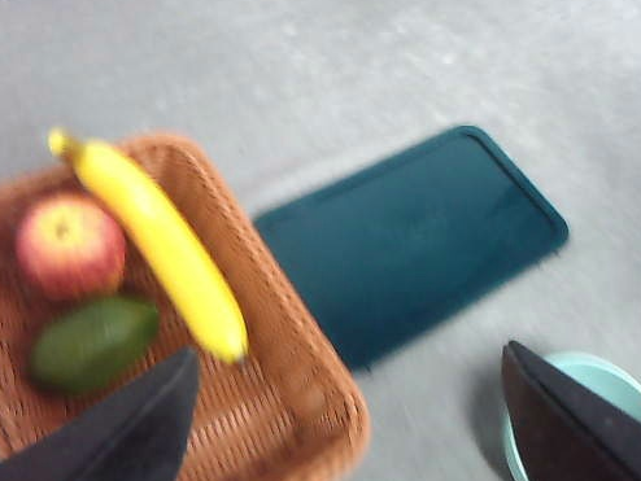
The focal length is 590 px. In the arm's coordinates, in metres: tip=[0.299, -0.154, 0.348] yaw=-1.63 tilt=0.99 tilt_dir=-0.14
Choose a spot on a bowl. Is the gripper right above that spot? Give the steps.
Bowl: at (601, 381)
Spot straight below the gripper: below the image
Offset right in the image: about 0.230 m
Offset up in the image: about 0.120 m
Image right, in the arm's axes = (cos(yaw), sin(yaw)) = (cos(-1.63), sin(-1.63)) = (-0.059, -0.998)
Image up, in the arm's axes = (-sin(yaw), cos(yaw)) = (0.998, -0.059)
Move = offset right * image right + offset up * image up = 0.230 * (-0.059, -0.998) + 0.120 * (0.998, -0.059) = (0.106, -0.237) m
Goal = tip + move = (0.299, -0.154) + (0.106, -0.237) = (0.405, -0.391) m
Length of the move = sqrt(0.106^2 + (-0.237)^2) = 0.260 m
Lined up (within 0.02 m)? 0.260 >= 0.02, so no
